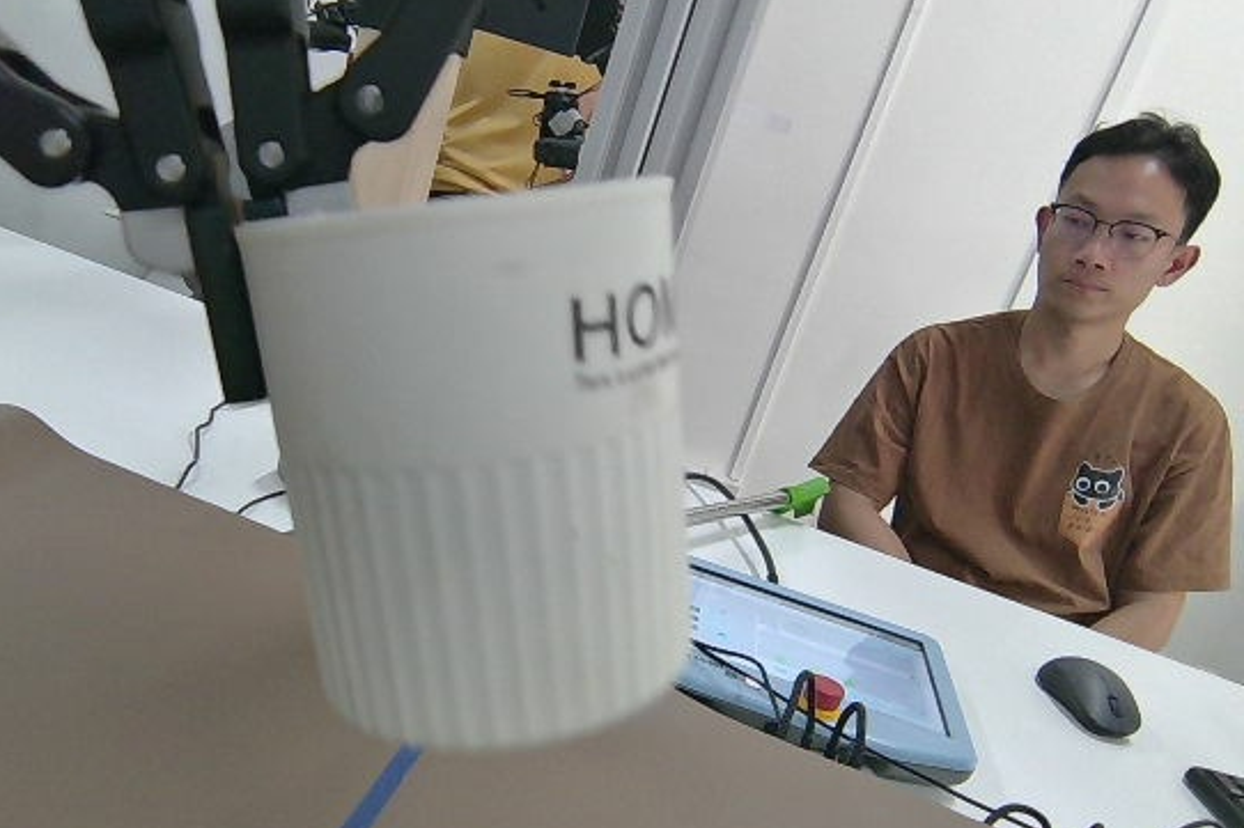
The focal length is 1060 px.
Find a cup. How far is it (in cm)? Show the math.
Position in the image: (471, 354)
Edges: (453, 200), (515, 743)
Size in pixels = sqrt((515 - 453)**2 + (743 - 200)**2) = 547 px
Real size ~ 11.4 cm
Depth = focal length * real size / size in pixels = 1060 * 11.4 / 547 = 22.1 cm
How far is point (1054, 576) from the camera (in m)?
1.460
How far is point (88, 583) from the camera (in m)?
0.552
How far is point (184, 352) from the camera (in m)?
1.226
